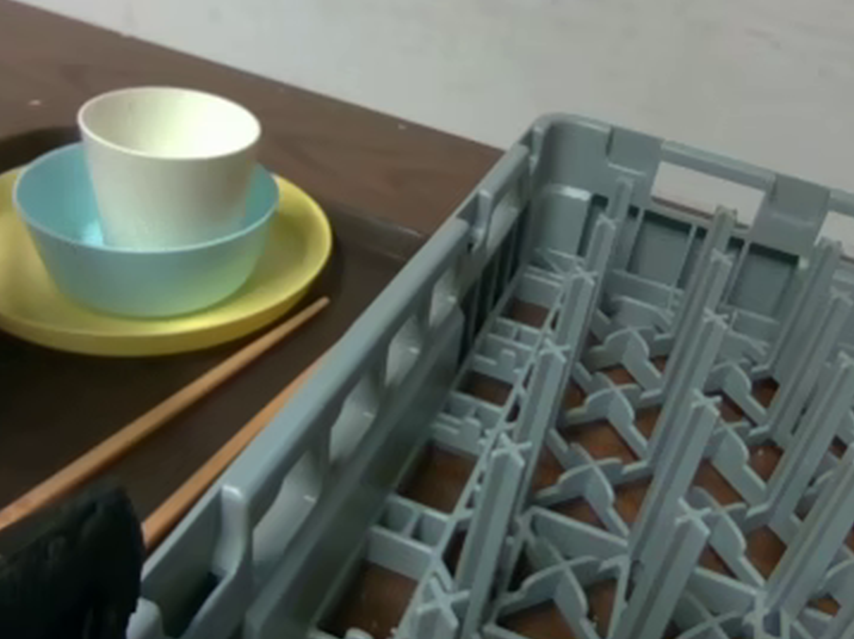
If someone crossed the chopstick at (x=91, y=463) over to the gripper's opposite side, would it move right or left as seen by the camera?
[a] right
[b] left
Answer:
[a] right
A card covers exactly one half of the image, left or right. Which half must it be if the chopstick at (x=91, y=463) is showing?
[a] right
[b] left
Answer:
[a] right
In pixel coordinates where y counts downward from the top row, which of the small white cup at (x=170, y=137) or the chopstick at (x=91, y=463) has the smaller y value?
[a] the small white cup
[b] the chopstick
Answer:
[a] the small white cup
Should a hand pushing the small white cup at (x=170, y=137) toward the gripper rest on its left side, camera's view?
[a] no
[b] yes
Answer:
[b] yes
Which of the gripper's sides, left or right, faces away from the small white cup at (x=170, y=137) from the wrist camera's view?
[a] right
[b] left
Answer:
[a] right
